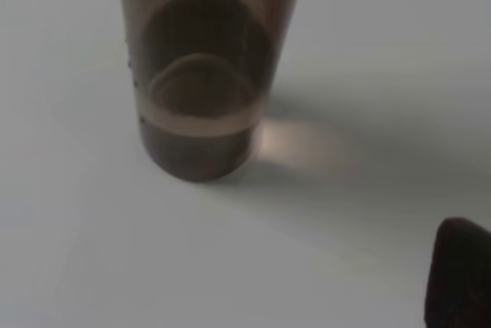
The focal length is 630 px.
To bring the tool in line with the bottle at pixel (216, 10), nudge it right.
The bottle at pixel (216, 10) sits 20.4 centimetres from the camera.
